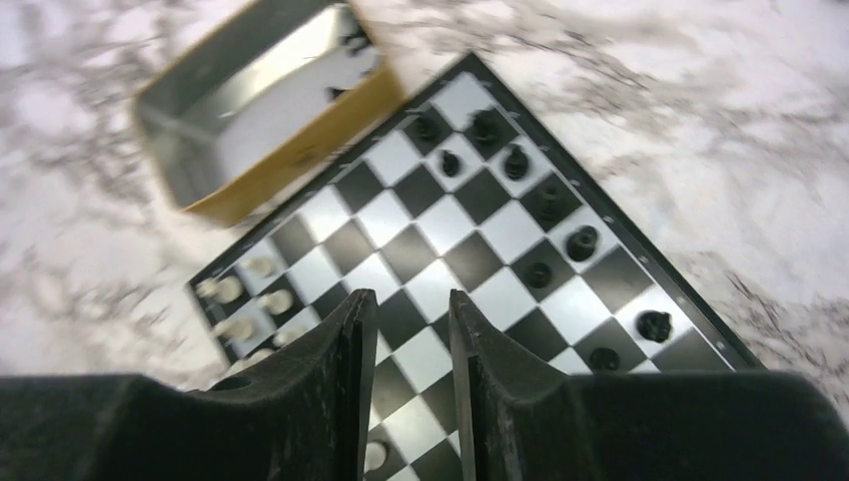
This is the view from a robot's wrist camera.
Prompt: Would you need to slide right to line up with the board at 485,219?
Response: yes

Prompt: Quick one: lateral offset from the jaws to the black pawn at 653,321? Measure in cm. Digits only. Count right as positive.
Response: 13.8

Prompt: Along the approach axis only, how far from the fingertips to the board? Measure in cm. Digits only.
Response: 11.7

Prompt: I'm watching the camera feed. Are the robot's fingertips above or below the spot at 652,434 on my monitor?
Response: above

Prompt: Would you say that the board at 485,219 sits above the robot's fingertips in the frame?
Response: yes

